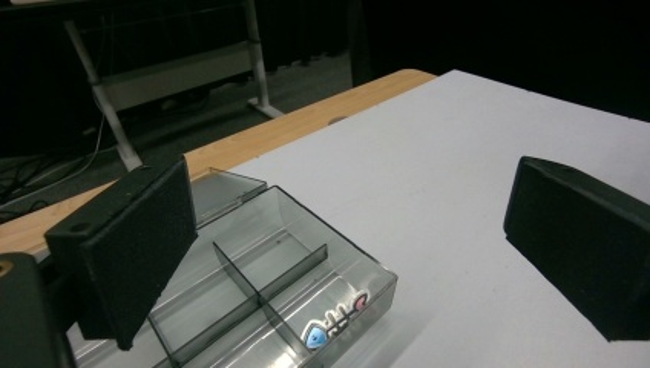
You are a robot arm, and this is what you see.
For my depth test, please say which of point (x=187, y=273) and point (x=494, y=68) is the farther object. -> point (x=494, y=68)
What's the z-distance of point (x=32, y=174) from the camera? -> 1.560m
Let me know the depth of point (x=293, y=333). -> 0.190m
